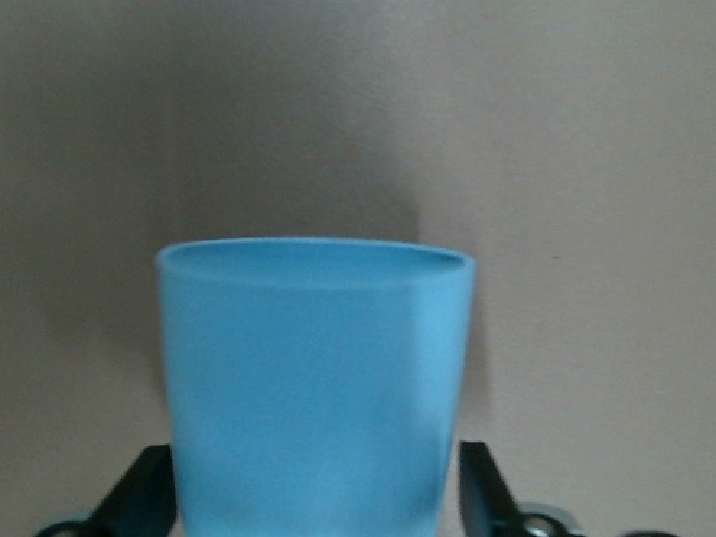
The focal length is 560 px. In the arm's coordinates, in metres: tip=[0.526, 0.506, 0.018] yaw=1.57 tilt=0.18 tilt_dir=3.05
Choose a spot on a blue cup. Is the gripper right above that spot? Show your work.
Blue cup: pixel (316, 350)
Where the gripper would land: (317, 462)
Gap right in the picture ≈ 0.002 m
Gap up in the picture ≈ 0.037 m
Picture right, in the arm's axes = (cos(yaw), sin(yaw)) = (cos(1.57), sin(1.57)) = (0.001, 1.000)
Picture up, in the arm's axes = (-sin(yaw), cos(yaw)) = (-1.000, 0.001)
Move = gap right × picture right + gap up × picture up = 0.002 × (0.001, 1.000) + 0.037 × (-1.000, 0.001) = (-0.037, 0.002) m
New position = tip + move = (0.526, 0.506) + (-0.037, 0.002) = (0.489, 0.508) m
Length of the move = √((-0.037)² + 0.002²) = 0.037 m
Lined up (within 0.02 m)? 0.037 ≥ 0.02, so no
